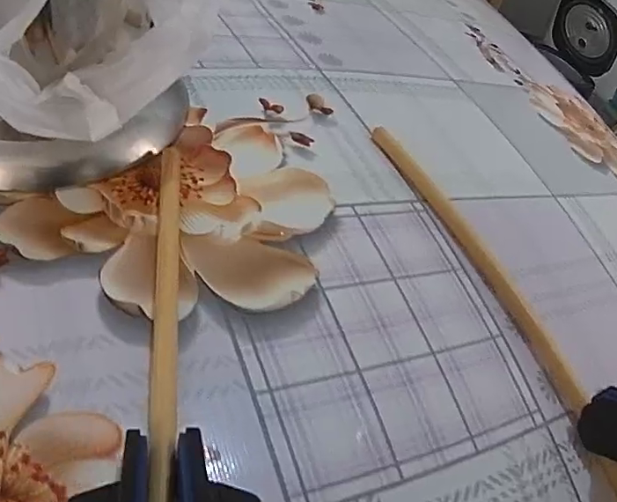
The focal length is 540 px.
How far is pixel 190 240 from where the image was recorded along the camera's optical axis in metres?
0.171

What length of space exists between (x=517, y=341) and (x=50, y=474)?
16.0cm

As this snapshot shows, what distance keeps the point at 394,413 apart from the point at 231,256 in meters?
0.070

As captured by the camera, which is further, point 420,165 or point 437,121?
point 437,121

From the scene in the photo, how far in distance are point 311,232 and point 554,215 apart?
0.141 meters

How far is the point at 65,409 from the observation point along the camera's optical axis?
0.122m

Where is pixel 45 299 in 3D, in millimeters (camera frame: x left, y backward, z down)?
(75, -141, 13)

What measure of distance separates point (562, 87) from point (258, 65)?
10.61 inches

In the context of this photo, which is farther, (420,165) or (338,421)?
(420,165)

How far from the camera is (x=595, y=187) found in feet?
0.965

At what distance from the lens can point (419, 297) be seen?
0.185 m

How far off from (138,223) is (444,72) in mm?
236

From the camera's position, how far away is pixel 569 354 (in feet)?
0.631

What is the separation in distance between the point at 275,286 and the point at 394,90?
164 mm

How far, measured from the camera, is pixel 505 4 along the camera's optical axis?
1.923 meters

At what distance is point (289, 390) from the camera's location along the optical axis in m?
0.145

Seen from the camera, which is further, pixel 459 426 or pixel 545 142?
pixel 545 142

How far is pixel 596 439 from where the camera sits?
0.158m

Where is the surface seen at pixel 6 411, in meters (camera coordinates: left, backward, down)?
(0.074, -0.116, 0.040)

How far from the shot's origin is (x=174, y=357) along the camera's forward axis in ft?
0.459

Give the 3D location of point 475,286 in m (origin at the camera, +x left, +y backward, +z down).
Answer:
(-0.064, -0.198, 0.012)

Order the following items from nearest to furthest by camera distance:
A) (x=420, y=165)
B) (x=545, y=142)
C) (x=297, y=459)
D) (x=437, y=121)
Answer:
(x=297, y=459) < (x=420, y=165) < (x=437, y=121) < (x=545, y=142)

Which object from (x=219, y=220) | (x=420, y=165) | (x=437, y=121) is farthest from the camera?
(x=437, y=121)
